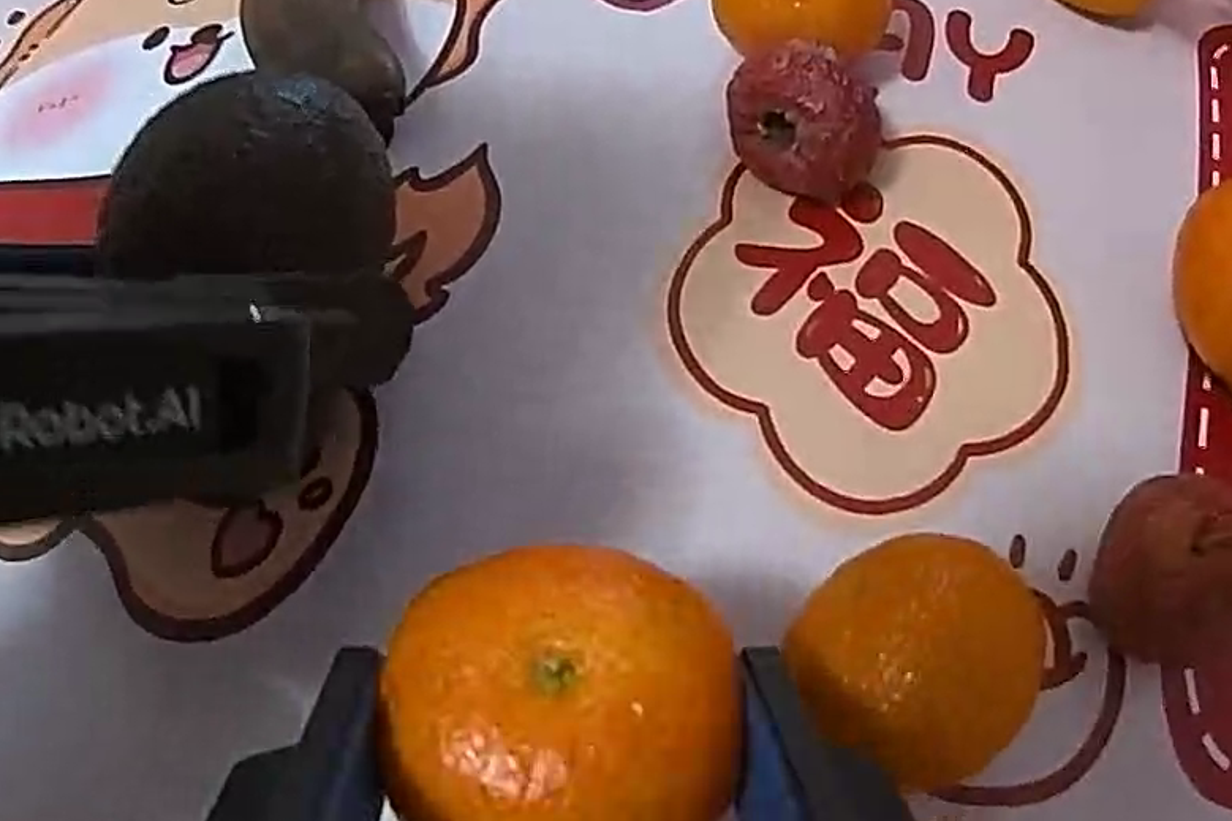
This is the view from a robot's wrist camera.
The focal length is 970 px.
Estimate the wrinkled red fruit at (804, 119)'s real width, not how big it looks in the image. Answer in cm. 3.3
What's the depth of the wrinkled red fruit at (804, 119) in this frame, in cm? 17.6
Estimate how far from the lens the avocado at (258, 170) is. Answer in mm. 153
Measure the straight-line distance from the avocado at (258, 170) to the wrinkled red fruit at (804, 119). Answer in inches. 4.0
